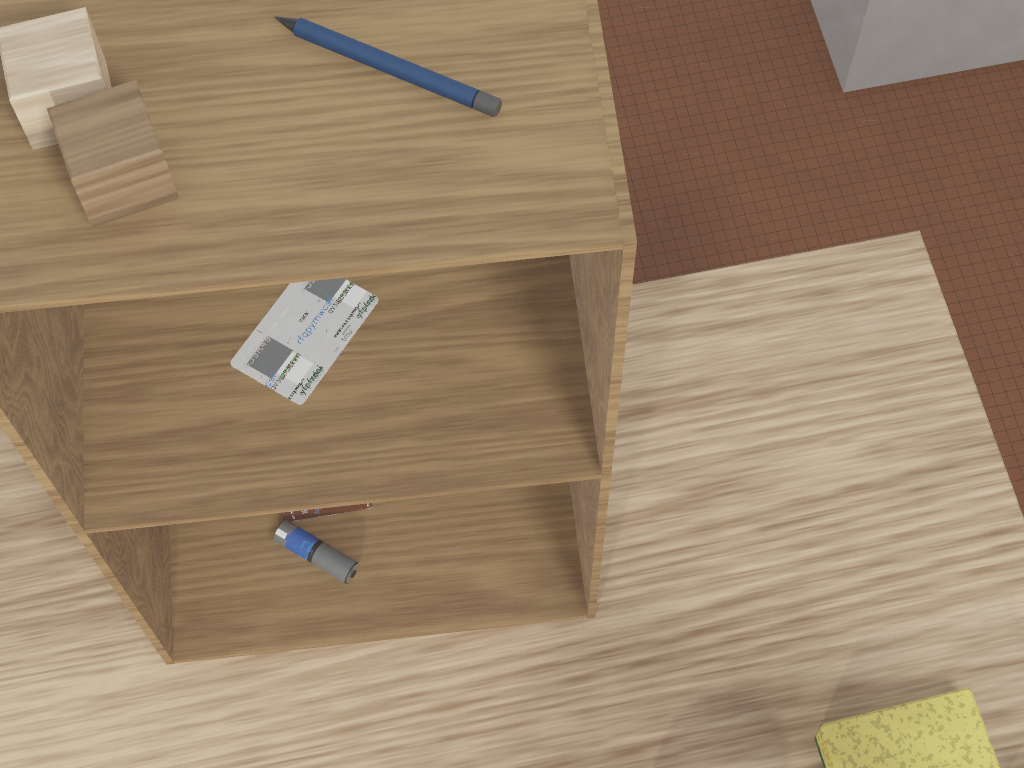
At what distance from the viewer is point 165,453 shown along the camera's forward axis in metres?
1.003

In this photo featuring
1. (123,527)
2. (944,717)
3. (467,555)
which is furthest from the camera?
(467,555)

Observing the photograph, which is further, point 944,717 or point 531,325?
point 944,717

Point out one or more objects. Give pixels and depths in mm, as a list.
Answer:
- battery (316,551): 1242 mm
- card (304,335): 1035 mm

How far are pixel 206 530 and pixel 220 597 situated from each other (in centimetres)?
5.5

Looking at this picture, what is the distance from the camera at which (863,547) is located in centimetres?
126.5

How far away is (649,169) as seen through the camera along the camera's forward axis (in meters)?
2.273

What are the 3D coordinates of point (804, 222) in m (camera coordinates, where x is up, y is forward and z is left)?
(0.214, 2.235, -0.388)

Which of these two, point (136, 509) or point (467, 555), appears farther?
point (467, 555)

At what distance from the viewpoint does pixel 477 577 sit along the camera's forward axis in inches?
49.27

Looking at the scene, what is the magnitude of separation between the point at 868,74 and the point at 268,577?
1356 millimetres

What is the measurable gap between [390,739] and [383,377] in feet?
1.038

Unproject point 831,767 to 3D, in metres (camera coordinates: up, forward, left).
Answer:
(-0.266, 1.170, -0.222)

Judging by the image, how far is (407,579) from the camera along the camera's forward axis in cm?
125.1

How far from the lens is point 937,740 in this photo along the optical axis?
45.98 inches

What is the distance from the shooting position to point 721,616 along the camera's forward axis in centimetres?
124.3

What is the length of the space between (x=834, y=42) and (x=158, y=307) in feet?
4.897

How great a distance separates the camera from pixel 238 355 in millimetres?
1030
